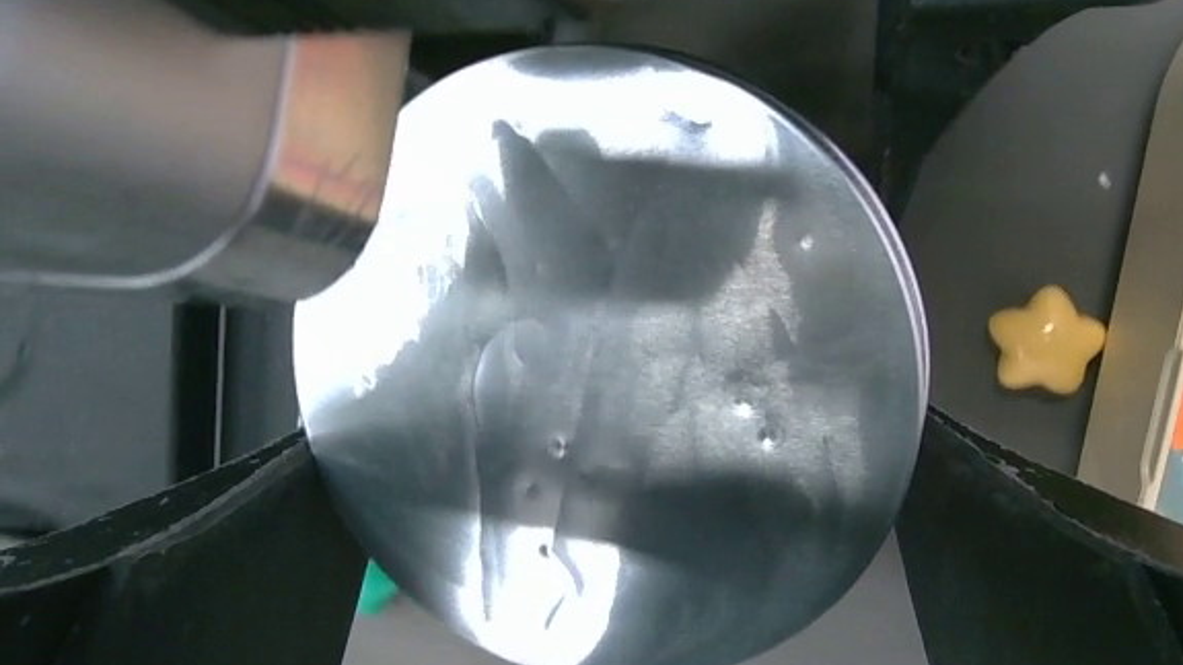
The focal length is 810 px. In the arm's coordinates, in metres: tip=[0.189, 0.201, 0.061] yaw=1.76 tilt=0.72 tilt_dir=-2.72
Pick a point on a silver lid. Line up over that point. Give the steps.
Silver lid: pixel (614, 365)
Where the gripper would land: (638, 400)
Error right in the picture ≈ 0.006 m (measured in the arm's xy plane; from this camera angle, the point appears left of the landing spot)
Error up in the picture ≈ 0.019 m
Picture right, in the arm's axes = (cos(yaw), sin(yaw)) = (cos(1.76), sin(1.76)) = (-0.188, 0.982)
Picture up, in the arm's axes = (-sin(yaw), cos(yaw)) = (-0.982, -0.188)
Move = error right · picture right + error up · picture up = 0.006 · (-0.188, 0.982) + 0.019 · (-0.982, -0.188) = (-0.020, 0.002) m
Goal = tip + move = (0.189, 0.201) + (-0.020, 0.002) = (0.169, 0.203) m
Distance to move = √((-0.020)² + 0.002²) = 0.02010 m
Lined up before moving (within 0.02 m)? 0.02010 ≥ 0.02, so no
